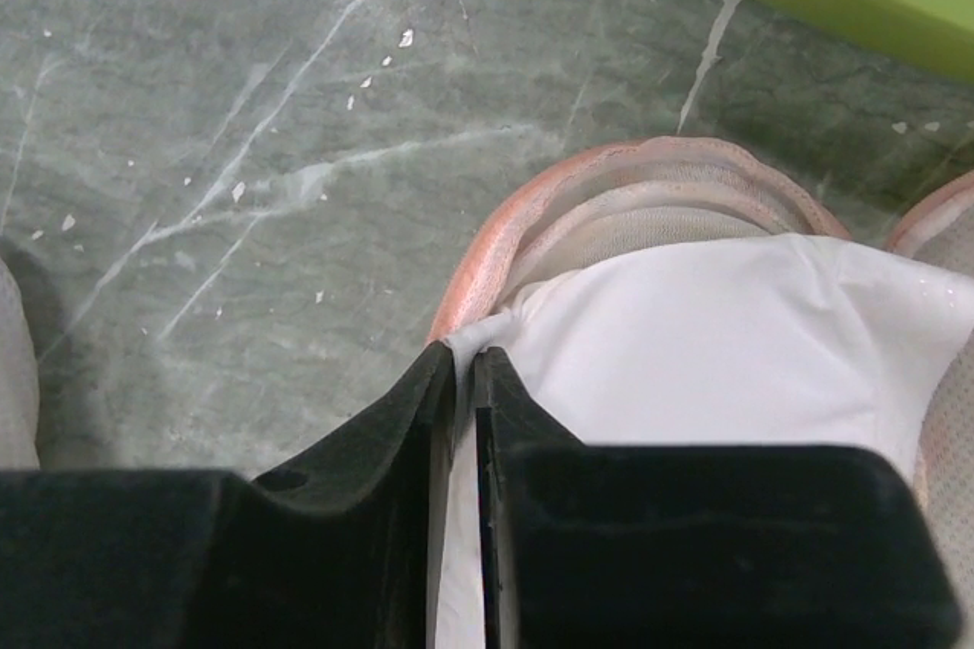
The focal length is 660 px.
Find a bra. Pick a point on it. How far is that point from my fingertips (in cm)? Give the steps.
Where the fingertips would meet: pixel (465, 362), depth ≈ 14.9 cm
Bra: pixel (748, 344), depth ≈ 17.0 cm
Forward = object depth − fingertip depth = 17.0 − 14.9 = 2.1 cm
Right of the fingertips ≈ 7.2 cm
Down from the fingertips ≈ -0.2 cm
Distance = √(forward² + right² + down²) = √(2.1² + 7.2² + (-0.2)²) = 7.5 cm
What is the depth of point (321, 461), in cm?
8.2
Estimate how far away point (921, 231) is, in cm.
19.7
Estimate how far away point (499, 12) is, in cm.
23.4
